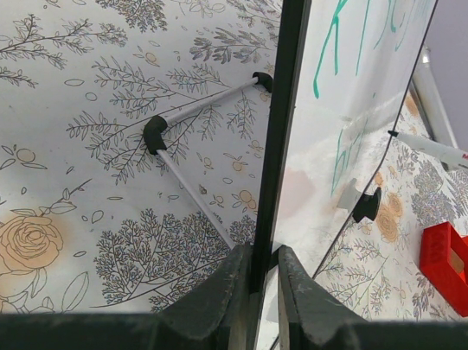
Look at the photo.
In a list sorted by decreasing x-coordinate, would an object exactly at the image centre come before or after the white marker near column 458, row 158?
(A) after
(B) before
A
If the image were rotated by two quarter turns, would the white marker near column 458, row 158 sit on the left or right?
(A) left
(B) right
A
